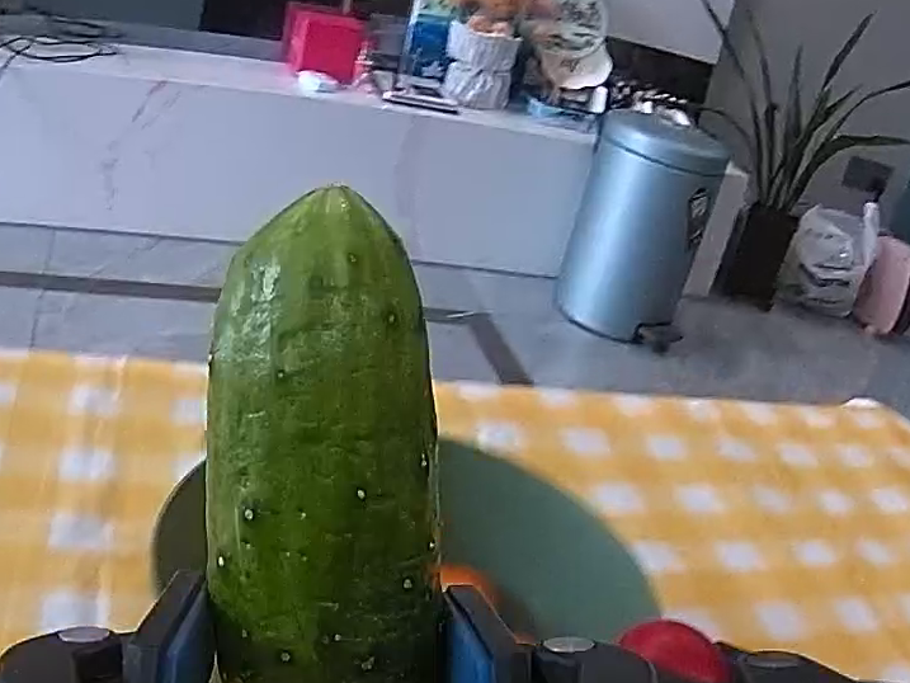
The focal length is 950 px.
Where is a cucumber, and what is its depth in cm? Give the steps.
Location: (323, 531)
Edges: (204, 527), (438, 522)
Size in pixels = √((438 − 204)² + (527 − 522)²) = 234 px
True size ≈ 3.2 cm
Depth = focal length × true size ÷ size in pixels = 950 × 3.2 ÷ 234 = 13.0 cm
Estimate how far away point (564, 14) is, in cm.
185.2
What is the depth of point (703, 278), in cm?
198.7
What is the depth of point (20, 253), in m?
1.583
